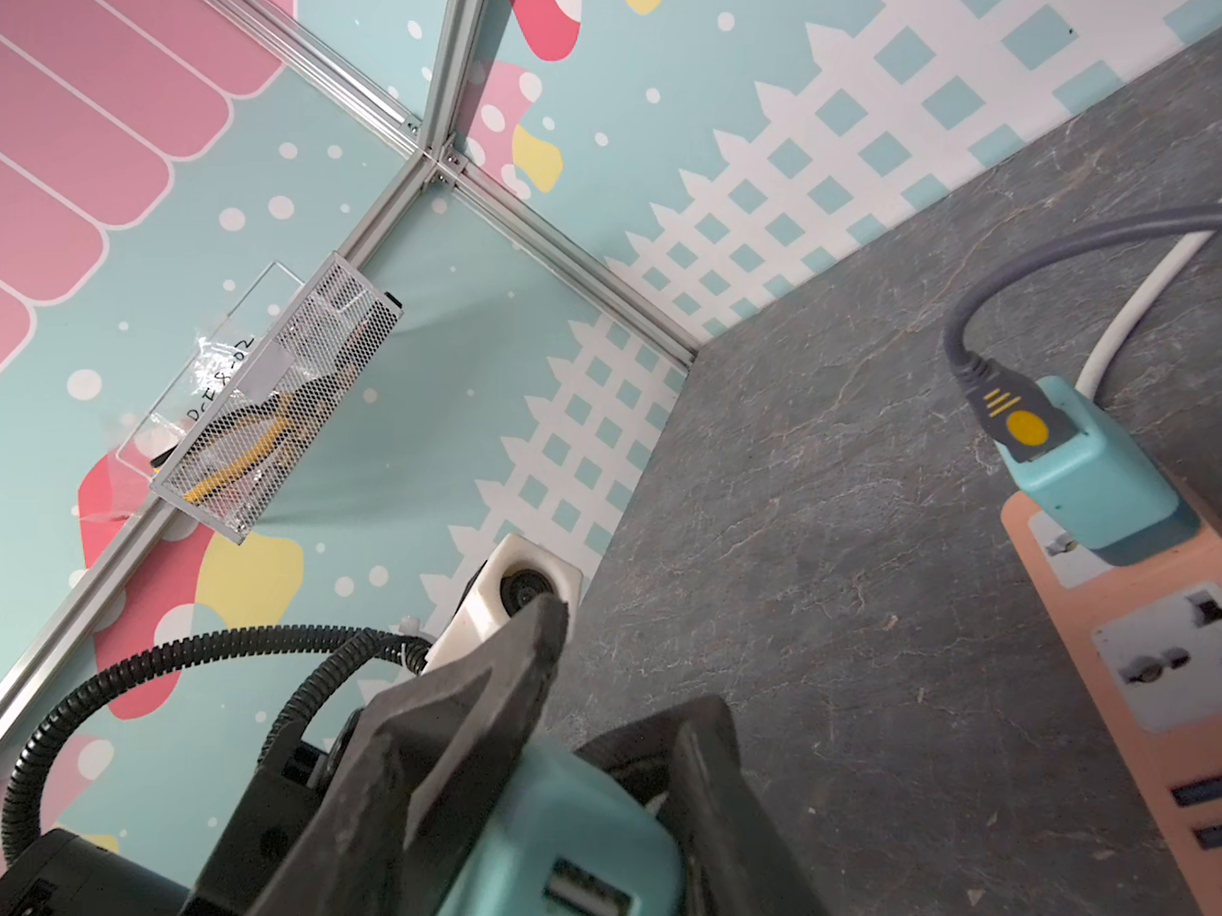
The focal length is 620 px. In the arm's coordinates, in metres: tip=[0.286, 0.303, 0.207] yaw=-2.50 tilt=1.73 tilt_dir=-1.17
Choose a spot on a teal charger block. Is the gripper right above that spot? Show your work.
Teal charger block: at (555, 886)
Where the gripper would land: (528, 786)
Gap right in the picture: about 0.001 m
Gap up in the picture: about -0.014 m
Picture right, in the arm's axes = (cos(yaw), sin(yaw)) = (cos(-2.50), sin(-2.50)) = (-0.801, -0.598)
Picture up, in the arm's axes = (-sin(yaw), cos(yaw)) = (0.598, -0.801)
Move = gap right * picture right + gap up * picture up = 0.001 * (-0.801, -0.598) + (-0.014) * (0.598, -0.801) = (-0.009, 0.011) m
New position = tip + move = (0.286, 0.303) + (-0.009, 0.011) = (0.277, 0.314) m
Length of the move = sqrt((-0.009)^2 + 0.011^2) = 0.014 m
Lined up (within 0.02 m)? 0.014 < 0.02, so yes
